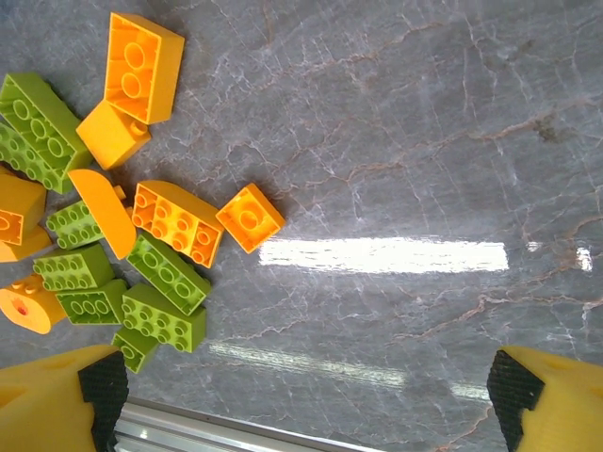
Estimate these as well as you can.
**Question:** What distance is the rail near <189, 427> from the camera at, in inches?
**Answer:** about 14.4 inches

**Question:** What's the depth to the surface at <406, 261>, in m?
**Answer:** about 0.208 metres

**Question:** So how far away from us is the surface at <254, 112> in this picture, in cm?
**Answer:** about 20.5 centimetres

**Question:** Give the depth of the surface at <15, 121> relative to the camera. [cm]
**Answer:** about 24.6 centimetres

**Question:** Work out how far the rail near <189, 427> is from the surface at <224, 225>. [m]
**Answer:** about 0.257 metres

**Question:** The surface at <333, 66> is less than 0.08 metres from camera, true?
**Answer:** no

